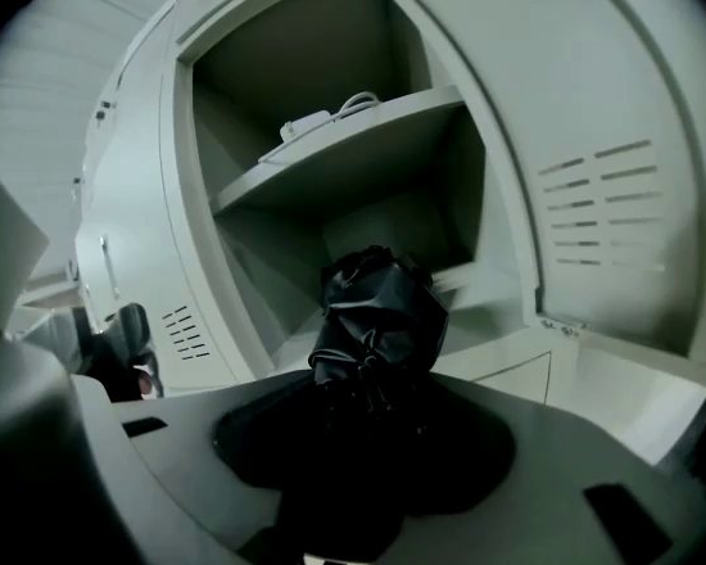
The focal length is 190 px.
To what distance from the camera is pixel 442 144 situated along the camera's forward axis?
23.5 cm

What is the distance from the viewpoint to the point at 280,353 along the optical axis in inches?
9.34

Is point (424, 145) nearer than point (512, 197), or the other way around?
point (512, 197)

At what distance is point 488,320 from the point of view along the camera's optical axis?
5.51 inches

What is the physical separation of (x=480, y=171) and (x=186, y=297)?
36.1cm

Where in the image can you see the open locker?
[342, 234]

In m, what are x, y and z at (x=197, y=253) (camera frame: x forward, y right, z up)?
(0.151, -0.144, 0.024)

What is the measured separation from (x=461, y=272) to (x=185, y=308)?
37.7 cm

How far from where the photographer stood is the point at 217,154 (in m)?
0.22

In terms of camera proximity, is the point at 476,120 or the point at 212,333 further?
the point at 212,333

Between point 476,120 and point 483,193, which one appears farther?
point 483,193

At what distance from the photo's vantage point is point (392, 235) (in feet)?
1.66

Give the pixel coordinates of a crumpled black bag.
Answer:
(379, 316)

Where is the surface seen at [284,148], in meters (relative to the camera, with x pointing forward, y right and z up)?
(0.149, -0.064, 0.121)

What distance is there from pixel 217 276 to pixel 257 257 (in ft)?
0.35

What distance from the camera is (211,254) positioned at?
0.16m

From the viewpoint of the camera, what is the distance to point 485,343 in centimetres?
11.6

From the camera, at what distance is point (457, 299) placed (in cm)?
20.4

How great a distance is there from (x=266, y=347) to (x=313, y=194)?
0.25m
